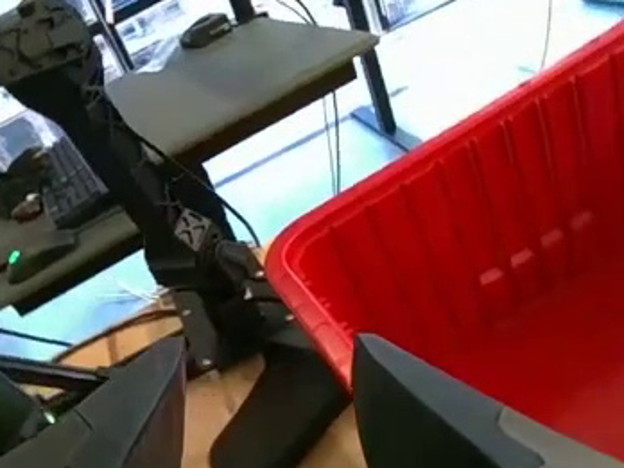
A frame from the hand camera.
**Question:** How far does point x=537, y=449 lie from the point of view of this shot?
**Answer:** 0.068 m.

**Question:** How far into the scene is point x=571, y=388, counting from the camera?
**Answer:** 0.496 m.

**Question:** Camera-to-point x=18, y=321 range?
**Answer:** 0.911 m.

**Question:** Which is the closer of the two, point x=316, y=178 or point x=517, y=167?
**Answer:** Point x=517, y=167.

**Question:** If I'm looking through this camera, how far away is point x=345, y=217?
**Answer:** 0.470 m.

